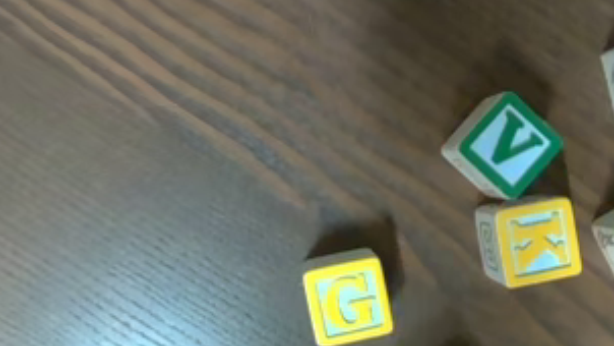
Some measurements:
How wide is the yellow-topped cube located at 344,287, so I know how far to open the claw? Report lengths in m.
0.029 m
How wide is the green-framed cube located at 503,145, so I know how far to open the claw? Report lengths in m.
0.035 m
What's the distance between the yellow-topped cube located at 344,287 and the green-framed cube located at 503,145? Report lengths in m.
0.080 m
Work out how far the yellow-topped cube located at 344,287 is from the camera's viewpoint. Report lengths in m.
0.251 m
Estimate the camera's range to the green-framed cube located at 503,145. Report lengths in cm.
24.9 cm
